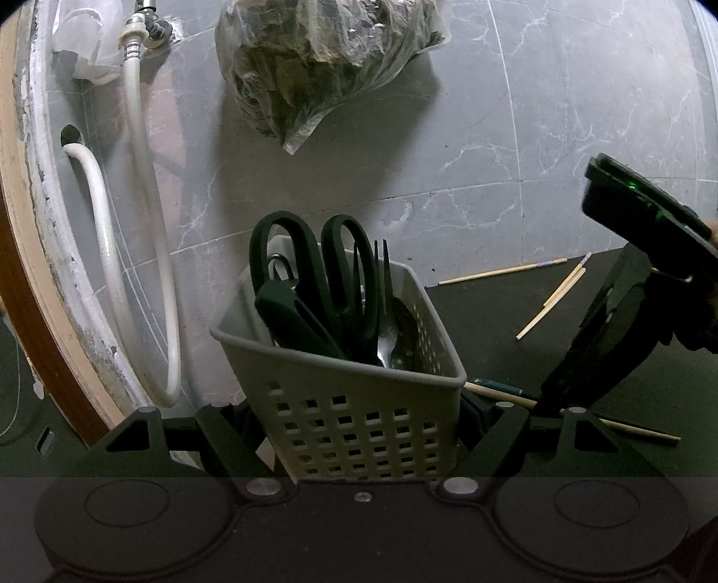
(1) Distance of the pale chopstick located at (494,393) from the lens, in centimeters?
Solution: ~27.5 cm.
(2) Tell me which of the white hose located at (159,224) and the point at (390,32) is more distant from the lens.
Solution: The white hose located at (159,224).
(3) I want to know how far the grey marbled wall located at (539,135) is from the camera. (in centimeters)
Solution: ~41.1 cm.
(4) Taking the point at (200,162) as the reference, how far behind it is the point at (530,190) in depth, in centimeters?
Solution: ~6.9 cm.
